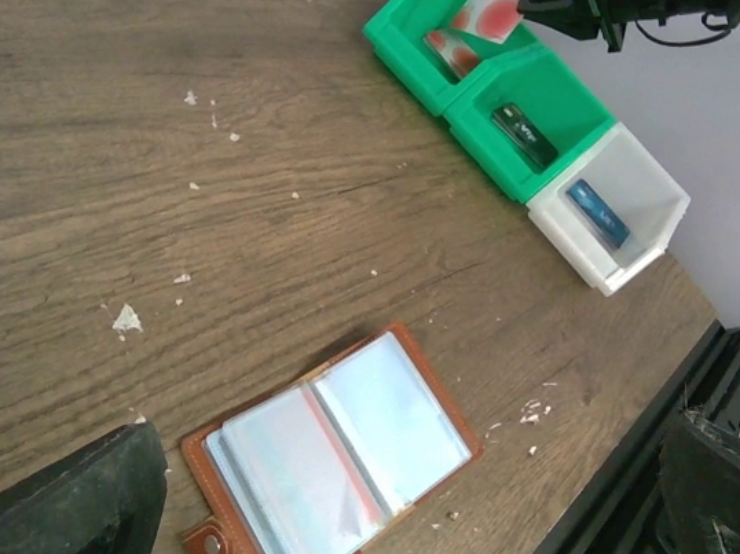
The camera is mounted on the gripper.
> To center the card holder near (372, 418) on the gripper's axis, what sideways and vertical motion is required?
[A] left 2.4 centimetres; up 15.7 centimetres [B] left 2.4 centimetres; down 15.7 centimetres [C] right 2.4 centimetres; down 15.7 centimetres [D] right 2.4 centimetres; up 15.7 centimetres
[B]
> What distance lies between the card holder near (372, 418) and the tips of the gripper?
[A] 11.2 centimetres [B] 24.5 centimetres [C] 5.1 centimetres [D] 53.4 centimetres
[B]
